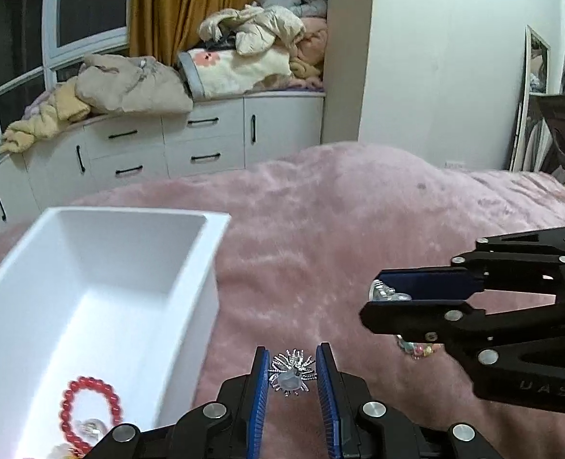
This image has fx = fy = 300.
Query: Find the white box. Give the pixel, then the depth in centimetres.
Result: <169, 334>, 13 centimeters
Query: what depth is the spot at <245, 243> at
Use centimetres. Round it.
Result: About 32 centimeters.
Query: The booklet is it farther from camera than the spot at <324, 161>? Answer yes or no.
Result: Not visible.
